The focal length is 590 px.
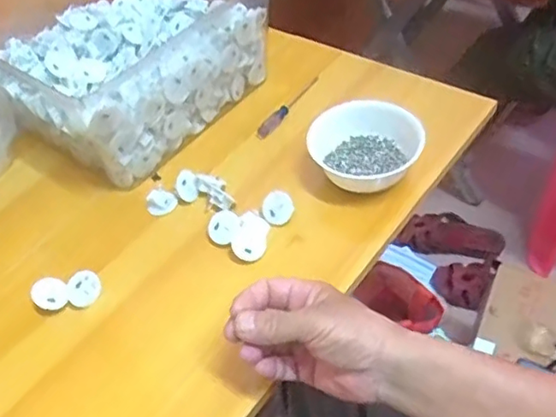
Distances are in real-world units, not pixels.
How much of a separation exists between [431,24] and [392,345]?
2.427 feet

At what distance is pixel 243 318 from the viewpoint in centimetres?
42.4

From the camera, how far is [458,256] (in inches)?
43.96

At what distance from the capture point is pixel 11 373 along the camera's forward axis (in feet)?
1.731

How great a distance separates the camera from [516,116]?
3.715ft

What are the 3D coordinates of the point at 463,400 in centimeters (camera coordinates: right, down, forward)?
(12.3, 12.7, 39.1)

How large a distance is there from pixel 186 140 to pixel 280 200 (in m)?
0.170

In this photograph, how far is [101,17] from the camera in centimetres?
74.0

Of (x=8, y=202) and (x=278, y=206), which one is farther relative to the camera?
(x=8, y=202)

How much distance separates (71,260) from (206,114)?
0.226m

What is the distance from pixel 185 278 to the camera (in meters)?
0.579

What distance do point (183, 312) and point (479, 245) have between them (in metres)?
0.726

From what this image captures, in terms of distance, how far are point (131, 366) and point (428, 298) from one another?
0.453 meters

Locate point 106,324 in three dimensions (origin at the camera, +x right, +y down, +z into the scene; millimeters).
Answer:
(-165, 112, 568)

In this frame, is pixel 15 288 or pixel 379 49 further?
pixel 379 49

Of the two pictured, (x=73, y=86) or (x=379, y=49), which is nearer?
(x=73, y=86)

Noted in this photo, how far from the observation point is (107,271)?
61.1 centimetres

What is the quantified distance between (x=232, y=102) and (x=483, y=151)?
664 mm

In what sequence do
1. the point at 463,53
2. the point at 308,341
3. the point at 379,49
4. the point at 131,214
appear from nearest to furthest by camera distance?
1. the point at 308,341
2. the point at 131,214
3. the point at 463,53
4. the point at 379,49

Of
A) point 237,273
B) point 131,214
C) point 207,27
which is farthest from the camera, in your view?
point 207,27

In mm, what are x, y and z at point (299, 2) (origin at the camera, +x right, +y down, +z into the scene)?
(41, -390, 1118)

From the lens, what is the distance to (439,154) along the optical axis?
0.767 meters

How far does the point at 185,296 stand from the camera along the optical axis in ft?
1.853
